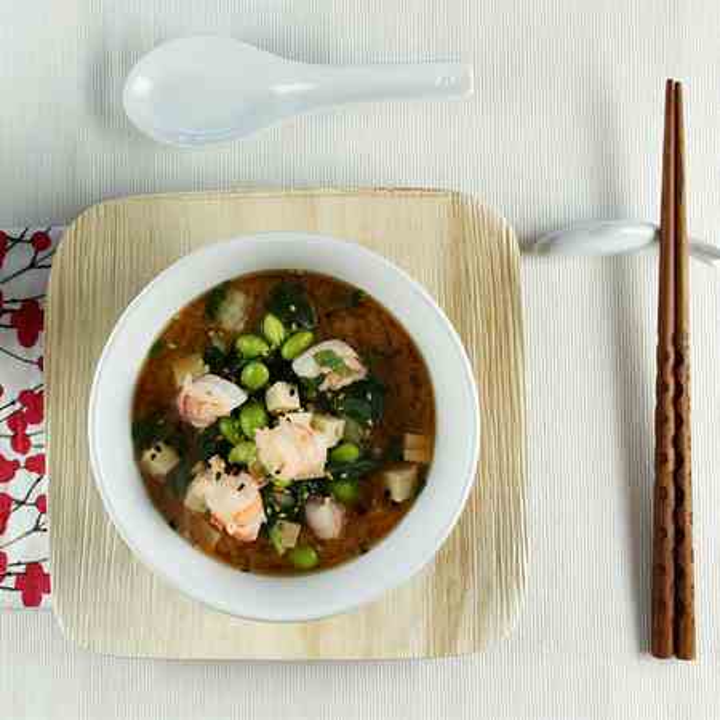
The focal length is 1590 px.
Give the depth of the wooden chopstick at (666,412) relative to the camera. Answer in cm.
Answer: 62.9 centimetres
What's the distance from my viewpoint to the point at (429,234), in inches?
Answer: 24.1 inches
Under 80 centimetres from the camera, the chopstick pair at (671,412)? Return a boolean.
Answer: True
